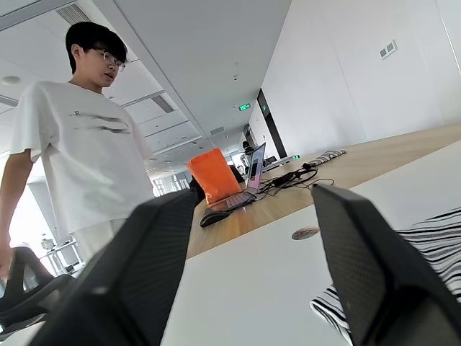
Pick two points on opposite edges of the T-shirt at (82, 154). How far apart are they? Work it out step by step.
Physical size ≈ 56.6 cm
Edges: (40, 82), (120, 218)
Size in the image = √((120 - 40)² + (218 - 82)²) = 158 px
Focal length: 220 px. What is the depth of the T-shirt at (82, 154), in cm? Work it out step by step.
Distance from the camera = focal length · physical size / size in the image = 220 · 56.6 / 158 = 78.8 cm
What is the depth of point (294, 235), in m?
0.399
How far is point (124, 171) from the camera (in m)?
0.899
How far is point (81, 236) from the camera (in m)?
0.808
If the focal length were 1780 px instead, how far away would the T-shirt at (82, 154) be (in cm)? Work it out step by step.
Distance from the camera = focal length · physical size / size in the image = 1780 · 56.6 / 158 = 637.6 cm
